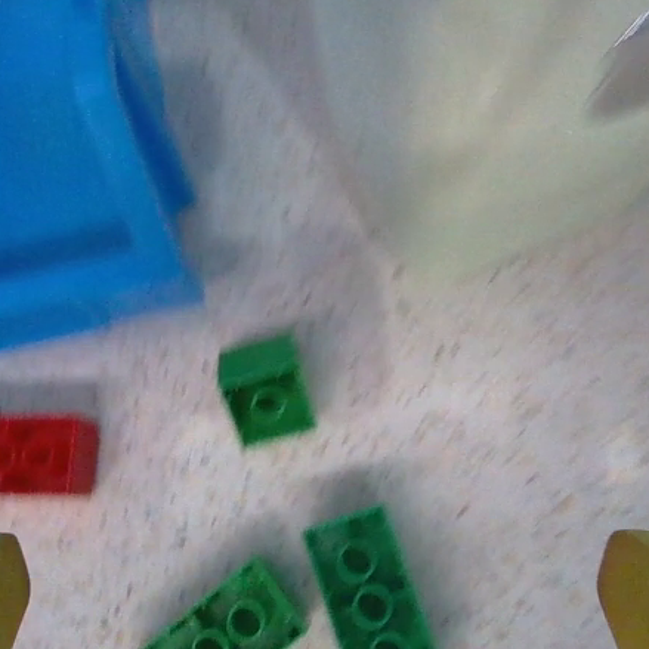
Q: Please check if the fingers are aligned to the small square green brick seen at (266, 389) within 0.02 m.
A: no
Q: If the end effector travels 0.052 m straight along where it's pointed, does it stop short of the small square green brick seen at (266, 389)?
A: yes
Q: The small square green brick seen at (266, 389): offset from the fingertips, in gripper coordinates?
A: left by 0.016 m, down by 0.040 m, forward by 0.123 m
